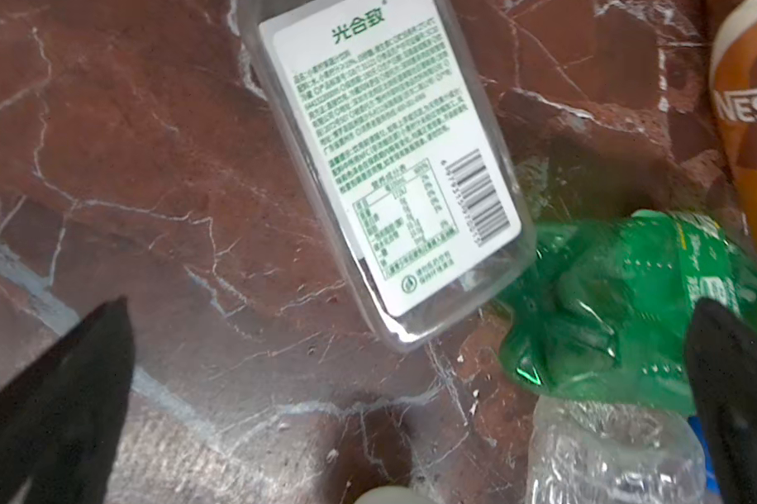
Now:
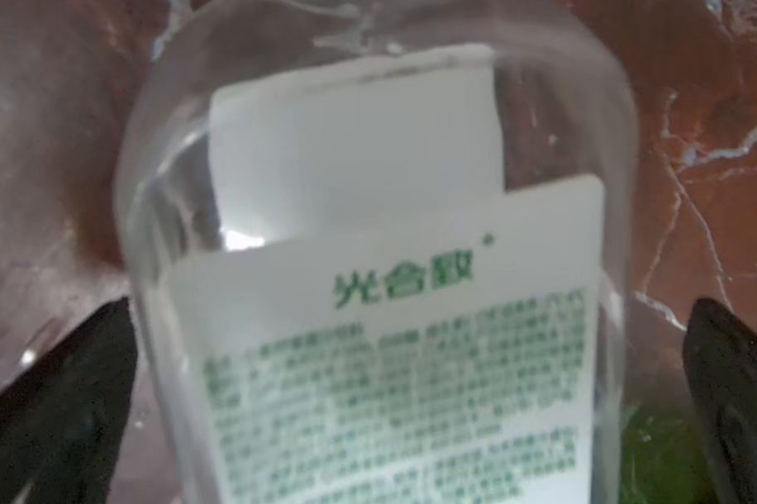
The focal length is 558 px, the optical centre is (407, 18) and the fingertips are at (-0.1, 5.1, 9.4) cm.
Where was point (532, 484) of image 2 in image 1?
[451, 122]
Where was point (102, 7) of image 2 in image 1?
[200, 6]
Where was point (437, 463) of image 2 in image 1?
[404, 118]
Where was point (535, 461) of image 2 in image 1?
[448, 110]
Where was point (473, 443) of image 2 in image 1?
[416, 105]
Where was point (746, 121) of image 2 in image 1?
out of view
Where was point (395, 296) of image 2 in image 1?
[357, 34]
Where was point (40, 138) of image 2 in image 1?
[186, 78]
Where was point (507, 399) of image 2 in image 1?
[422, 79]
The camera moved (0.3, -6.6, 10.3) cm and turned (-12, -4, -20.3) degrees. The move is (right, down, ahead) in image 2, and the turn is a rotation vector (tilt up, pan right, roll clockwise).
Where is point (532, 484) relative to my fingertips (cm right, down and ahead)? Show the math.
In image 1: (451, 122)
Lens distortion: small
Corrected for the turn = (451, 122) rotated by (12, 4, 20.3) degrees = (471, 22)
Parallax in y = 22 - 484 = -462 px
Pixels from centre = 22 - 18 = 4 px
Depth = (focal length * move down - pixels from centre * move ahead) / parallax = (558 * (-6.6) - 4 * 10.3) / (-462) = (-3682.8 - 41.2) / (-462) = -3724 / (-462) = 8.1 cm
Right of the camera ~ 1.8 cm
Down from the camera ~ 6.3 cm
Offset = (right, down, depth) - fingertips = (1.8, 6.3, 8.1) - (-0.1, 5.1, 9.4) = (1.9, 1.2, -1.3) cm
Would closing now pinch that exact spot? yes
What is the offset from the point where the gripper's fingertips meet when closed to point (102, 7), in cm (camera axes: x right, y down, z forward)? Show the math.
In image 1: (200, 6)
Lens distortion: small
Corrected for the turn = (200, 6) rotated by (12, 4, 20.3) degrees = (273, -176)
Parallax in y = -176 - 7 = -183 px
Pixels from centre = -176 - 18 = -194 px
Depth = (focal length * move down - pixels from centre * move ahead) / parallax = (558 * (-6.6) - (-194) * 10.3) / (-183) = (-3682.8 - (-1998.2)) / (-183) = -1684.6 / (-183) = 9.2 cm
Right of the camera = (x - centre x) * depth / focal length = (102 - 407) * 9.2 / 558 = -5.0 cm
Down from the camera = (y - centre y) * depth / focal length = (7 - 18) * 9.2 / 558 = -0.2 cm
Offset = (right, down, depth) - fingertips = (-5.0, -0.2, 9.2) - (-0.1, 5.1, 9.4) = (-4.9, -5.3, -0.2) cm
Would closing now pinch that exact spot? no
